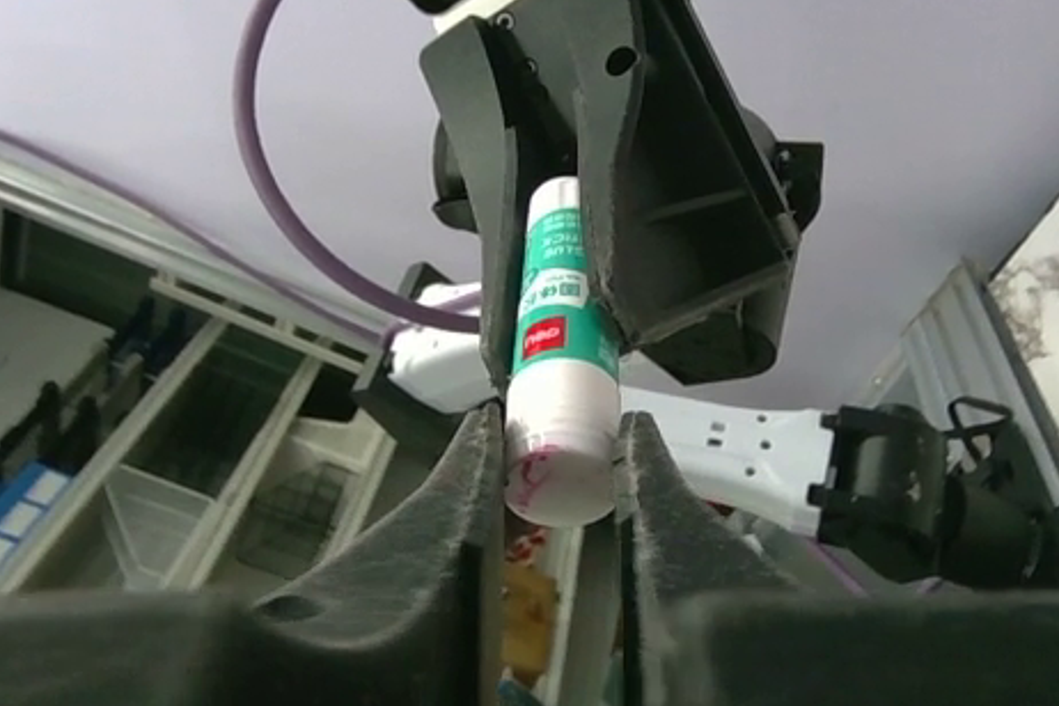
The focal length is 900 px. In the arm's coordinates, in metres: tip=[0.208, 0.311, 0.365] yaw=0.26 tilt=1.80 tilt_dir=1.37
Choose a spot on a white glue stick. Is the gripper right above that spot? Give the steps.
White glue stick: at (562, 402)
Spot straight below the gripper: (577, 429)
Error right in the picture: about 0.005 m
Error up in the picture: about -0.003 m
Picture right, in the arm's axes = (cos(yaw), sin(yaw)) = (cos(0.26), sin(0.26)) = (0.966, 0.257)
Picture up, in the arm's axes = (-sin(yaw), cos(yaw)) = (-0.257, 0.966)
Move = error right * picture right + error up * picture up = 0.005 * (0.966, 0.257) + (-0.003) * (-0.257, 0.966) = (0.006, -0.002) m
Goal = tip + move = (0.208, 0.311) + (0.006, -0.002) = (0.214, 0.309) m
Length of the move = sqrt(0.006^2 + (-0.002)^2) = 0.006 m
Lined up (within 0.02 m)? 0.006 < 0.02, so yes
